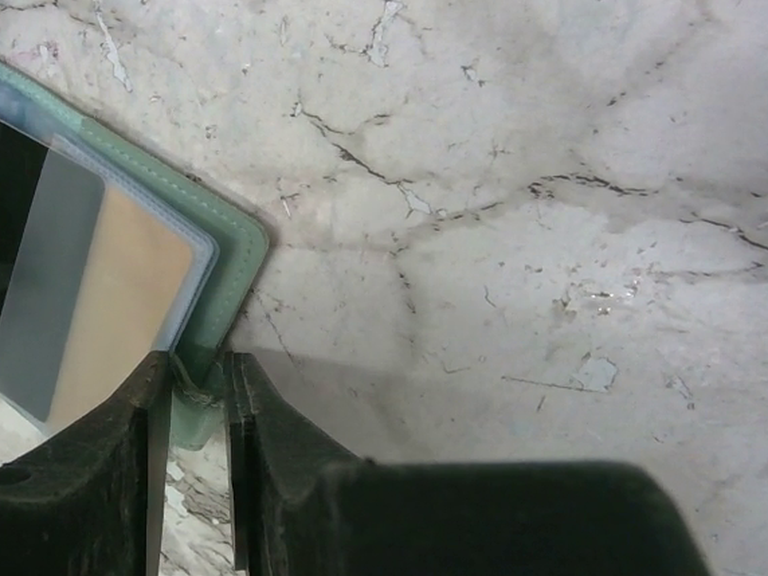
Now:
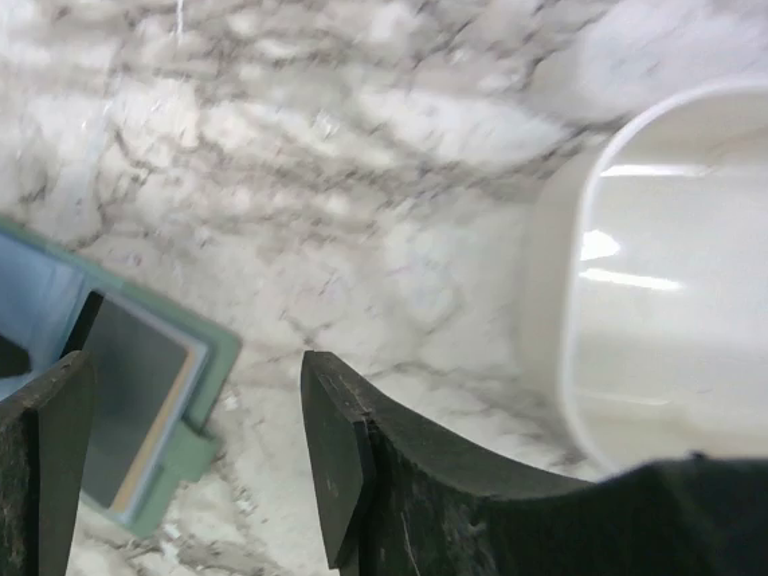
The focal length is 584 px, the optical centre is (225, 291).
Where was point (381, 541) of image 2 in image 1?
on the gripper
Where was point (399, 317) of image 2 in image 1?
[539, 76]
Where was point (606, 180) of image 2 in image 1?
out of view
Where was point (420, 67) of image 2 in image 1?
out of view
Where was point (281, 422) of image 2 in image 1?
[311, 307]
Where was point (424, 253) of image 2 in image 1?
out of view
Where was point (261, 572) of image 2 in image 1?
hidden
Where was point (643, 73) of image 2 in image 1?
out of view
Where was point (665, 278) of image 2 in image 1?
out of view
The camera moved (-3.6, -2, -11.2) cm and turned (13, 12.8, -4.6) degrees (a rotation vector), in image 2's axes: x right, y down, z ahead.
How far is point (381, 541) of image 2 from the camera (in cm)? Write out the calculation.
Match in image 1: it moves with the camera, so can't triangulate
Depth by eye ≈ 8.4 cm
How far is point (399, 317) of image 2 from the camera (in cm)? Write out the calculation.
Match in image 1: (539, 76)
Lens distortion: small
With the camera's turn undone = (539, 76) rotated by (-13, -12.8, 4.6) degrees = (385, 246)
Shift in y = 246 − 317 = -71 px
Pixels from centre = 246 − 291 = -45 px
Depth = (focal length × move down − pixels from centre × move ahead) / shift = (584 × (-2) − (-45) × (-11.2)) / (-71) = (-1168 − 504) / (-71) = -1672 / (-71) = 23.5 cm
